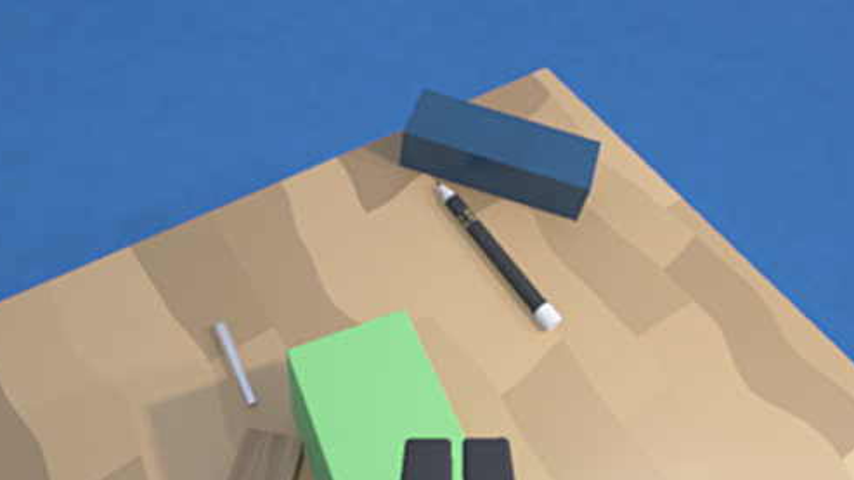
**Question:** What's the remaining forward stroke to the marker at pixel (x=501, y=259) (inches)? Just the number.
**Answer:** 15.0

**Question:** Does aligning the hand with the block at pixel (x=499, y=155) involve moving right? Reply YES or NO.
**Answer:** YES

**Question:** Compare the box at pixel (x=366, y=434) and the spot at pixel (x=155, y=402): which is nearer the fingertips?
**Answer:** box at pixel (x=366, y=434)

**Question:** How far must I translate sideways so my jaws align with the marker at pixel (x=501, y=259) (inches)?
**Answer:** right 1.4

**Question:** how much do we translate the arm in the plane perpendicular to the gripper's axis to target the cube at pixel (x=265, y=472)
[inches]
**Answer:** left 4.1, down 5.6

